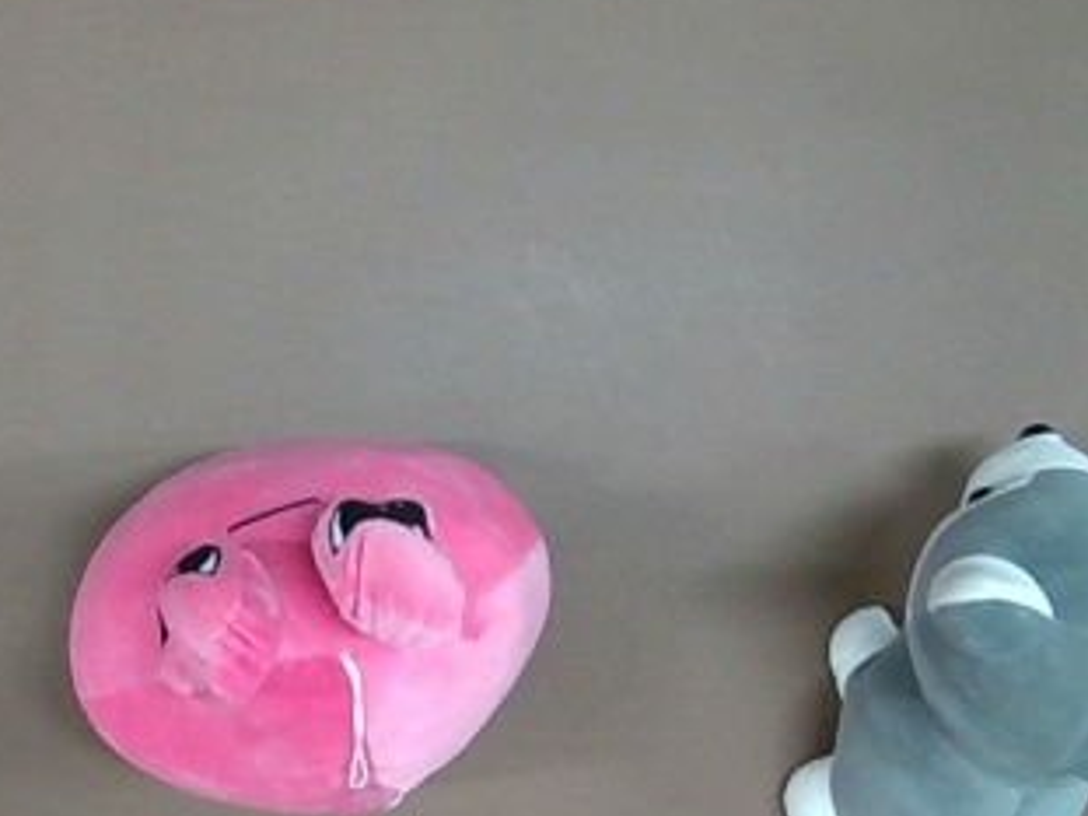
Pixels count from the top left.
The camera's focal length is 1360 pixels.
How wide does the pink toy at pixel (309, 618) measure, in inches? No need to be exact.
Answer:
7 inches
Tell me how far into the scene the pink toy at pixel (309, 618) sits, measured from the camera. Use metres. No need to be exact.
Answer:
0.46 metres
